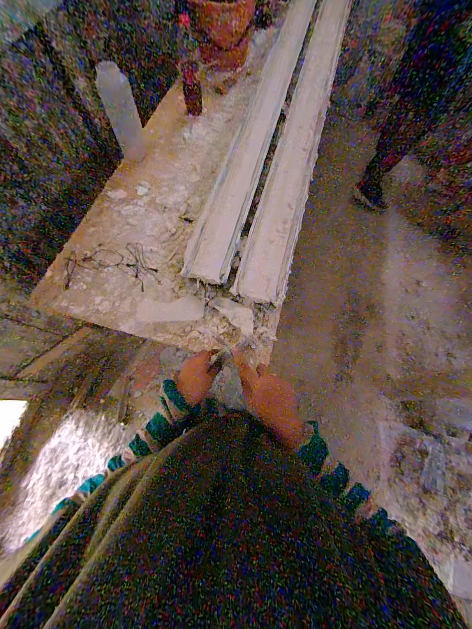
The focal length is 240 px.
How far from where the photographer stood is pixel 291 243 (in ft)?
2.017

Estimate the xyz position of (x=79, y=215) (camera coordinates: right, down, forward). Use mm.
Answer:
(-434, -276, 671)

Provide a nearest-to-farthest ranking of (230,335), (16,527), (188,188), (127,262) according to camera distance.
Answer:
(230,335) < (127,262) < (188,188) < (16,527)

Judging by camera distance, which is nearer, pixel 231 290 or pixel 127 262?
pixel 231 290

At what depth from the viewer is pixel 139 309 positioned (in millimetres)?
566

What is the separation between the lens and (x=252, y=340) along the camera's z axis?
0.559 m

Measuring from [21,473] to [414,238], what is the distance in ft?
5.517

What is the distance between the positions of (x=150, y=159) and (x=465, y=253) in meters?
0.826

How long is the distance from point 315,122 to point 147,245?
66.5 cm

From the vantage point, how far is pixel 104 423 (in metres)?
1.204

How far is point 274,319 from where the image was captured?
0.569 meters

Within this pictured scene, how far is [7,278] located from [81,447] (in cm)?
85.8

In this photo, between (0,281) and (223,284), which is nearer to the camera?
(223,284)

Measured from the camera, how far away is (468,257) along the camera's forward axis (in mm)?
274

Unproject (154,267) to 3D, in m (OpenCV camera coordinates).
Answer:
(-0.209, -0.119, 0.619)

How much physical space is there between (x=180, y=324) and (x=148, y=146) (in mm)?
618

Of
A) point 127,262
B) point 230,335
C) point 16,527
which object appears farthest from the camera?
point 16,527

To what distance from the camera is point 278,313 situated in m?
0.567

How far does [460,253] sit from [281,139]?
67.1 centimetres

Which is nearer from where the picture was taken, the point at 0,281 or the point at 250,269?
the point at 250,269

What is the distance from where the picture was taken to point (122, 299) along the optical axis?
22.89 inches

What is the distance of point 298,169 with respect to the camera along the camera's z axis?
711 mm

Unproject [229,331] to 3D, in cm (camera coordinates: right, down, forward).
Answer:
(-1.5, 3.9, 56.1)
